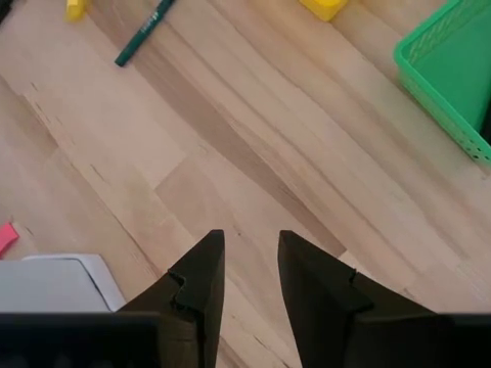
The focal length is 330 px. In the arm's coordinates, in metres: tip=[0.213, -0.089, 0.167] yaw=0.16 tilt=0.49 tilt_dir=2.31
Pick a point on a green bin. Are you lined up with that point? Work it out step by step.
Green bin: at (477, 76)
Where the gripper would land: (293, 216)
Gap right in the image ~ 0.134 m
Gap up in the image ~ 0.105 m
Image right, in the arm's axes = (cos(yaw), sin(yaw)) = (cos(0.16), sin(0.16)) = (0.987, 0.159)
Image up, in the arm's axes = (-sin(yaw), cos(yaw)) = (-0.159, 0.987)
Move = gap right * image right + gap up * image up = 0.134 * (0.987, 0.159) + 0.105 * (-0.159, 0.987) = (0.116, 0.125) m
Goal = tip + move = (0.213, -0.089) + (0.116, 0.125) = (0.329, 0.036) m
Length of the move = sqrt(0.116**2 + 0.125**2) = 0.171 m
Lined up (within 0.02 m)? 0.171 >= 0.02, so no
